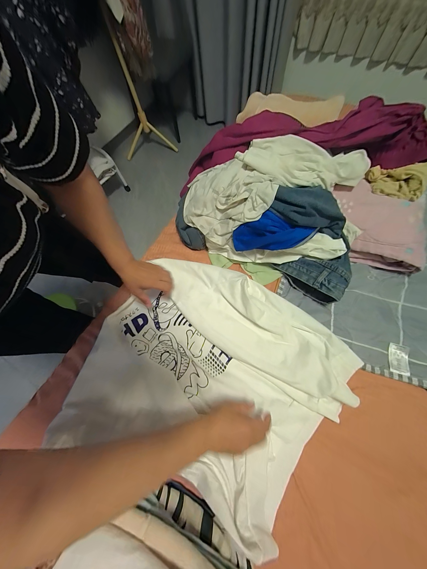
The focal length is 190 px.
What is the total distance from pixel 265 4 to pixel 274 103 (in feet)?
3.57

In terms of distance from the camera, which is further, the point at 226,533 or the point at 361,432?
the point at 361,432

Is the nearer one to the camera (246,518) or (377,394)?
(246,518)

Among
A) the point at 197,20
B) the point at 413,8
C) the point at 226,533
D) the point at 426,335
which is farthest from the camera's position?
the point at 197,20

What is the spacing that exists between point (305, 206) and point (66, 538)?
22.66 inches

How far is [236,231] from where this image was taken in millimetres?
490

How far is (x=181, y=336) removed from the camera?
0.51m

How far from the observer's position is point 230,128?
0.57 meters

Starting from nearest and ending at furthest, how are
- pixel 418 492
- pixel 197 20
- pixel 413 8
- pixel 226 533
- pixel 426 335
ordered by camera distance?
pixel 226 533 < pixel 418 492 < pixel 426 335 < pixel 413 8 < pixel 197 20

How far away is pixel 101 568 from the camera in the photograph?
0.814 ft

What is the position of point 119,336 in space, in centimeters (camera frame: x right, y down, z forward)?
(-25.0, 13.8, 49.9)

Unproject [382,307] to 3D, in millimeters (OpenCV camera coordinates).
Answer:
(455, 61, 506)

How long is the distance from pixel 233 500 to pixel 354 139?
87.4cm

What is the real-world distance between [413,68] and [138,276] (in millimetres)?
1816

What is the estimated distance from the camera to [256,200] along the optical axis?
17.33 inches

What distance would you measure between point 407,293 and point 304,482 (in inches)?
21.06

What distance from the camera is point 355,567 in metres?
0.34

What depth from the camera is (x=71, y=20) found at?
76.7cm

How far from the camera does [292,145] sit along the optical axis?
0.52 m

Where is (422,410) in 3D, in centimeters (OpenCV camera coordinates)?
(46.8, 28.3, 42.1)

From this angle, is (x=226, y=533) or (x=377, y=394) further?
(x=377, y=394)

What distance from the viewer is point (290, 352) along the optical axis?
455 millimetres

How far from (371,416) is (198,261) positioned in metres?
0.57
